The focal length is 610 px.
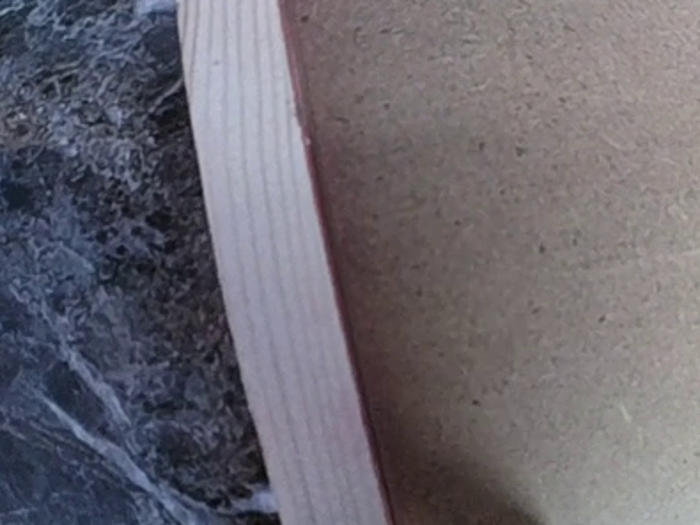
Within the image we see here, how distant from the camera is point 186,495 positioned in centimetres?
10.4

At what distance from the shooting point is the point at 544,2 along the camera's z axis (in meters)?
0.095

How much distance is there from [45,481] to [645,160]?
0.126 m

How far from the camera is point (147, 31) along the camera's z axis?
0.103m

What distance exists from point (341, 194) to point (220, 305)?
0.094 feet

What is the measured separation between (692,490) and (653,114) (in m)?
0.068

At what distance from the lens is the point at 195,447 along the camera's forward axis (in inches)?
4.10

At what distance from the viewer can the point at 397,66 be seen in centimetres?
9.6

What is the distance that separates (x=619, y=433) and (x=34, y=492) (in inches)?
4.37

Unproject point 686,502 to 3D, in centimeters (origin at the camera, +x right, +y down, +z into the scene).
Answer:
(6.0, 4.4, 9.2)

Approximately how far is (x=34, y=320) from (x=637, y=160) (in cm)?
11.2

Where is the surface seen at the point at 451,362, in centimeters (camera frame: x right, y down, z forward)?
(1.6, 1.6, 9.5)

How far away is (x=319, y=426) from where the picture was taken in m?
0.084

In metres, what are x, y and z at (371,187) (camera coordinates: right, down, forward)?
(0.003, -0.012, 0.097)

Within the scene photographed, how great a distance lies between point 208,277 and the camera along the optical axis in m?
0.103

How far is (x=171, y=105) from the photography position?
103 mm

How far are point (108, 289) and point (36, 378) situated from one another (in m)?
0.024

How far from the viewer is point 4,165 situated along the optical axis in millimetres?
104
